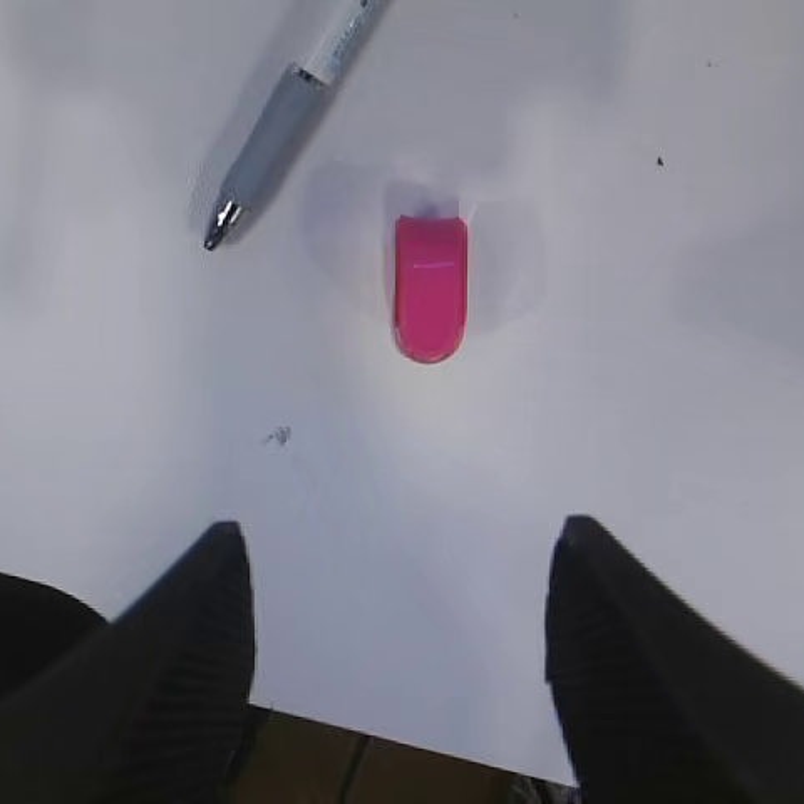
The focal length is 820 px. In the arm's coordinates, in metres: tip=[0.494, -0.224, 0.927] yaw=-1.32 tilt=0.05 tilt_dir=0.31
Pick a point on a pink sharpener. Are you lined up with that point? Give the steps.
Pink sharpener: pixel (431, 247)
Where the gripper would land: (389, 326)
Gap right in the image ≈ 0.011 m
Gap up in the image ≈ 0.019 m
Image right, in the arm's axes = (cos(yaw), sin(yaw)) = (cos(-1.32), sin(-1.32)) = (0.248, -0.969)
Image up, in the arm's axes = (-sin(yaw), cos(yaw)) = (0.969, 0.248)
Move = gap right · image right + gap up · image up = 0.011 · (0.248, -0.969) + 0.019 · (0.969, 0.248) = (0.021, -0.006) m
Goal = tip + move = (0.494, -0.224) + (0.021, -0.006) = (0.515, -0.230) m
Distance to move = √(0.021² + (-0.006)²) = 0.022 m
Lined up (within 0.02 m)? 0.022 ≥ 0.02, so no
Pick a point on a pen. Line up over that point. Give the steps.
Pen: pixel (302, 92)
Where the gripper would land: (389, 326)
Gap right in the image ≈ -0.023 m
Gap up in the image ≈ 0.055 m
Image right, in the arm's axes = (cos(yaw), sin(yaw)) = (cos(-1.32), sin(-1.32)) = (0.248, -0.969)
Image up, in the arm's axes = (-sin(yaw), cos(yaw)) = (0.969, 0.248)
Move = gap right · image right + gap up · image up = -0.023 · (0.248, -0.969) + 0.055 · (0.969, 0.248) = (0.048, 0.036) m
Goal = tip + move = (0.494, -0.224) + (0.048, 0.036) = (0.542, -0.188) m
Distance to move = √(0.048² + 0.036²) = 0.060 m
Lined up already (within 0.02 m)? 0.060 ≥ 0.02, so no
